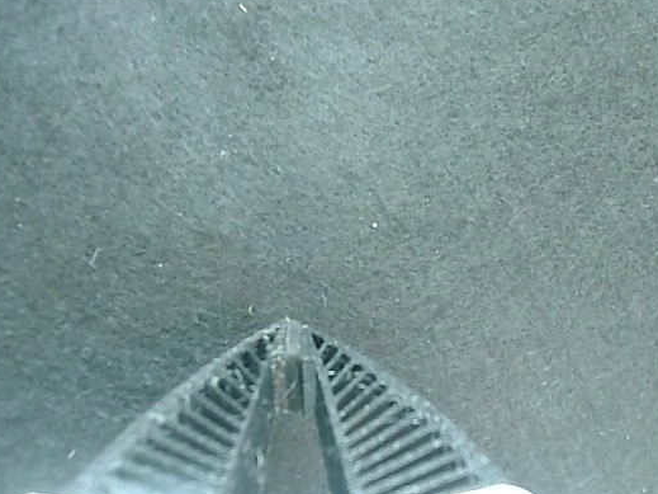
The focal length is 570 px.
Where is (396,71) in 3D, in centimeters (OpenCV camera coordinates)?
(1.9, -4.8, 15.8)

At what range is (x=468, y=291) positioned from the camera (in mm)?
156

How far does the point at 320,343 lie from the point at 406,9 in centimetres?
9.7

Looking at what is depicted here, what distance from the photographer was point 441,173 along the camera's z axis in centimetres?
15.7

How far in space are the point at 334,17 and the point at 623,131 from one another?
89 mm

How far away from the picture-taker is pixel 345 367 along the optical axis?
11.6 centimetres

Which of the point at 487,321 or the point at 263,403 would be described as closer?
the point at 263,403

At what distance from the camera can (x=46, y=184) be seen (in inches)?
5.45

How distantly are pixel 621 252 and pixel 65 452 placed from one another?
15.5cm

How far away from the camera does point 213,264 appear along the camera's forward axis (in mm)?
146

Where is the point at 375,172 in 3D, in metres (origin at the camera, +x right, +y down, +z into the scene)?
(0.013, -0.020, 0.155)

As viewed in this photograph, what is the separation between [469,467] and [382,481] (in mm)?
14

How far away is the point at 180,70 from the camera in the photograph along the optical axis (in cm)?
15.0

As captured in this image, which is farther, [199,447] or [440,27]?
[440,27]

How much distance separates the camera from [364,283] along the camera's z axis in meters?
0.152

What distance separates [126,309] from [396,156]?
8.0 cm

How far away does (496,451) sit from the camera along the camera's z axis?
0.153 m

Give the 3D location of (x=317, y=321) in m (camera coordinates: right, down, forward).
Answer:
(-0.003, 0.020, 0.149)

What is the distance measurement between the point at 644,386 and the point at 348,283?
89 mm

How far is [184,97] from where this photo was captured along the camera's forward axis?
0.149m

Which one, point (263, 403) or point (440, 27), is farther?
point (440, 27)
